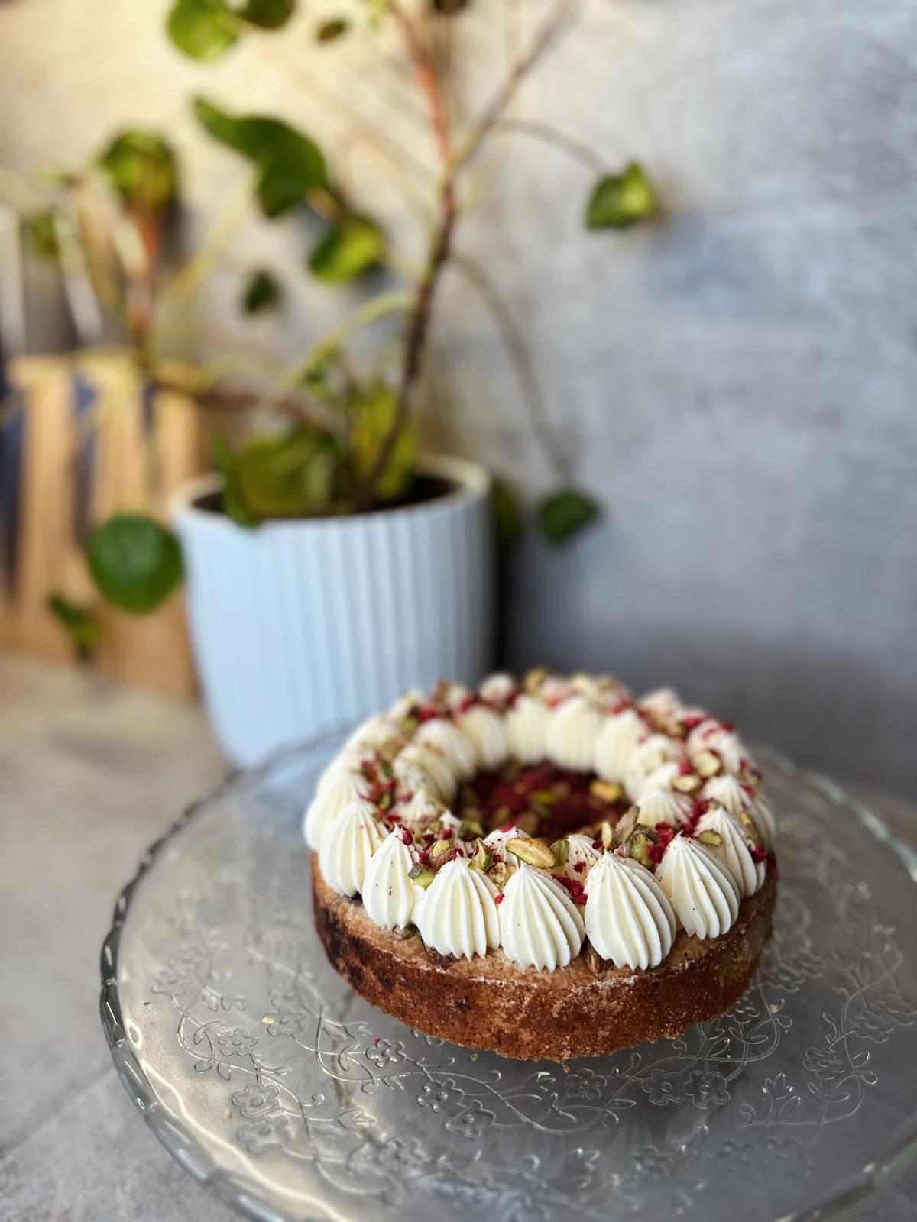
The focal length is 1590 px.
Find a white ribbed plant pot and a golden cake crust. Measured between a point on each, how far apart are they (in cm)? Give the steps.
White ribbed plant pot: pixel (334, 609), depth ~ 80.7 cm
Golden cake crust: pixel (543, 996), depth ~ 56.8 cm
Gap in the image plane ~ 16.7 cm
Depth gap = 80.7 - 56.8 = 23.9 cm
Straight-line distance = sqrt(gap in the image plane**2 + depth gap**2) = sqrt(16.7**2 + 23.9**2) = 29.2 cm
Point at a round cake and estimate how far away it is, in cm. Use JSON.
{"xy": [545, 864], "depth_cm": 58.4}
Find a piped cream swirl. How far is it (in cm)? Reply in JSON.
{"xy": [627, 913], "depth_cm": 56.4}
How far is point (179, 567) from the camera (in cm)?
84.0
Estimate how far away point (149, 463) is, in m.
0.986
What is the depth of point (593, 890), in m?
0.568
